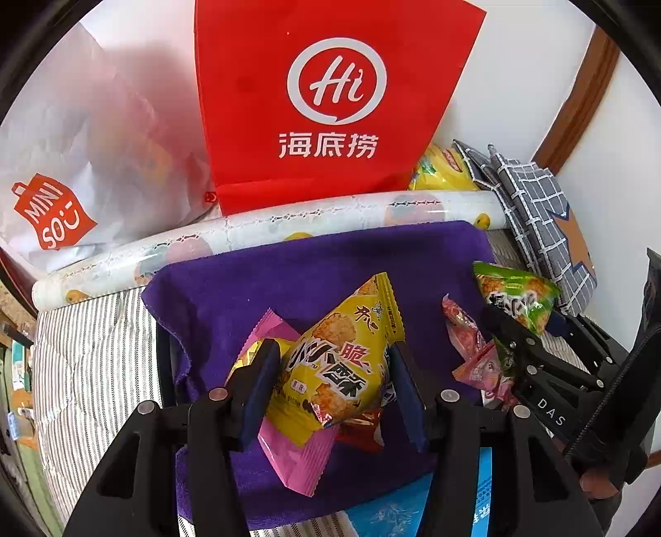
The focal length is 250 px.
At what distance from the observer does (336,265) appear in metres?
0.24

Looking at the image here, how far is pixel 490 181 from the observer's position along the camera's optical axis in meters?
0.33

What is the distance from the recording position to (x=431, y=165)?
30.6cm

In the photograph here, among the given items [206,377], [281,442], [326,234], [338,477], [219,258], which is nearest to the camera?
[281,442]

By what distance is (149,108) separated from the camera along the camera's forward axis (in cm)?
15.2

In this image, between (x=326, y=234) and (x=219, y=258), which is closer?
(x=219, y=258)

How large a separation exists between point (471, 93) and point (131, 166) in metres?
0.46

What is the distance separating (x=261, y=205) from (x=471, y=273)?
0.24m

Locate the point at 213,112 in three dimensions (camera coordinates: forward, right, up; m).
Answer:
(0.154, -0.097, 0.136)

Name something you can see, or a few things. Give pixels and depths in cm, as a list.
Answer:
- purple towel (289, 273): 22.6 cm
- pink wrapper (298, 459): 10.9 cm
- small red wrapper (362, 430): 15.6 cm
- red paper bag (331, 103): 17.8 cm
- yellow snack packet (339, 364): 9.4 cm

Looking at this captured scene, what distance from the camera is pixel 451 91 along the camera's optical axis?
174mm

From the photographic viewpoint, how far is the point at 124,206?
0.16 meters

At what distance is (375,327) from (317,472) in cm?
8.7

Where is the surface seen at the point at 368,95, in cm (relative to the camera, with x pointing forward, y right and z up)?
(17.6, 2.9, 16.1)

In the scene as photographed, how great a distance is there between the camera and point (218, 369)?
17.8 cm

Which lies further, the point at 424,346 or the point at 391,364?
the point at 424,346

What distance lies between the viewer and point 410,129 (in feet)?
0.70

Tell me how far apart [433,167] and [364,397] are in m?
0.32
